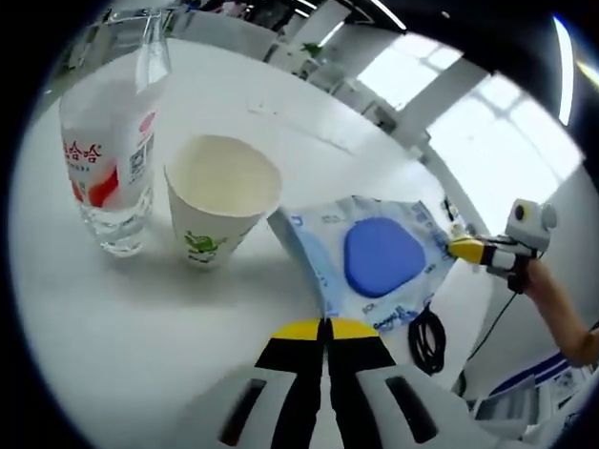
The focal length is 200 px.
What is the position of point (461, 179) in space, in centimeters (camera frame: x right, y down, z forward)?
(186.2, -55.3, 176.6)

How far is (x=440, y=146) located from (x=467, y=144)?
39.2cm

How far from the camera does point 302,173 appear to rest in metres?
0.294

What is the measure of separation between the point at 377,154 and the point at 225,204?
0.598 metres

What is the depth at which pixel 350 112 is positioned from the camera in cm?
82.7

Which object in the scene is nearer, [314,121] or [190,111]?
[190,111]

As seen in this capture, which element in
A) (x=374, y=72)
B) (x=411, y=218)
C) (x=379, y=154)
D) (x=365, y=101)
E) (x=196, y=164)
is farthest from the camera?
(x=374, y=72)

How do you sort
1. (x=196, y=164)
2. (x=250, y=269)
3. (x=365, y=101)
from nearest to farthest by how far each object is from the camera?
(x=196, y=164), (x=250, y=269), (x=365, y=101)

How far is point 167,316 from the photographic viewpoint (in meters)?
0.109

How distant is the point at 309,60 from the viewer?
2.274m

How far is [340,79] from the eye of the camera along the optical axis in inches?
96.02

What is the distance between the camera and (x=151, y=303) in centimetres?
10.7

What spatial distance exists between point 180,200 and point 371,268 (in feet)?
0.484

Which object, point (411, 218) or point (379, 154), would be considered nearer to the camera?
point (411, 218)

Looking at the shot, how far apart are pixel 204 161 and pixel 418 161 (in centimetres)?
156.1

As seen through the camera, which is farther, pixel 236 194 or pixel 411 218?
pixel 411 218

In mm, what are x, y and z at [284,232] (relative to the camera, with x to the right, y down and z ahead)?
(-10, 5, 141)

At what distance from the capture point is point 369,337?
0.241 ft

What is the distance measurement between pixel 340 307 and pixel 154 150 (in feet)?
0.802

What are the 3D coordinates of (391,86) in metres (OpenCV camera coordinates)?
(1.479, -2.371, 2.575)

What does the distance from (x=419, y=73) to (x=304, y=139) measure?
134.60 inches

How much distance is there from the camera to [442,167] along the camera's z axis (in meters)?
1.955

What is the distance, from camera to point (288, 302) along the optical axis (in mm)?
168
